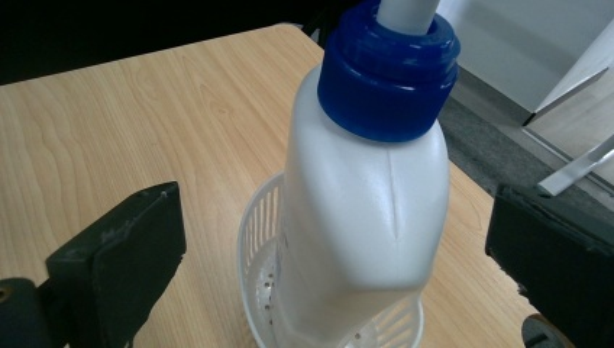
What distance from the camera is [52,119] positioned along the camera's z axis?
360 mm

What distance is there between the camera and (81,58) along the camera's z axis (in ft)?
2.185

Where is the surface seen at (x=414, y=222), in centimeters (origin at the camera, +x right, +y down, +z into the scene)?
(2.8, 1.2, 8.2)

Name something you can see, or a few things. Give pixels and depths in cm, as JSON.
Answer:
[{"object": "light basket", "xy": [264, 289], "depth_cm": 25.9}, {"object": "bottle", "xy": [362, 189], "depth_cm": 8.4}, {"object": "blue collar", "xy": [387, 68], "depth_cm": 7.4}]

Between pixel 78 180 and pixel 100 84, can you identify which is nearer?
pixel 78 180

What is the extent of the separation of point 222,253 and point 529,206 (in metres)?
0.250

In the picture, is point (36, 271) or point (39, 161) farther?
point (39, 161)

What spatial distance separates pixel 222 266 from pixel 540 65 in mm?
1481

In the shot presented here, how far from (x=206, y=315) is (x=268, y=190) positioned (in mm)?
116

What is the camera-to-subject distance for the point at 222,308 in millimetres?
251

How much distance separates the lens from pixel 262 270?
0.870ft

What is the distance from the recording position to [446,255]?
0.298 metres

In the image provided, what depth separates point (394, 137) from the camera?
0.085m

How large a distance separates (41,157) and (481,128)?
1.449m

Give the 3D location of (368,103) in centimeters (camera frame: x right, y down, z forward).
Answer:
(1.6, -1.8, 8.0)

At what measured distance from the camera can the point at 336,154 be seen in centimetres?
8.8

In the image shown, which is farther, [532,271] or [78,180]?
[78,180]

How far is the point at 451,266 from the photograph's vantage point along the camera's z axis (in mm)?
292
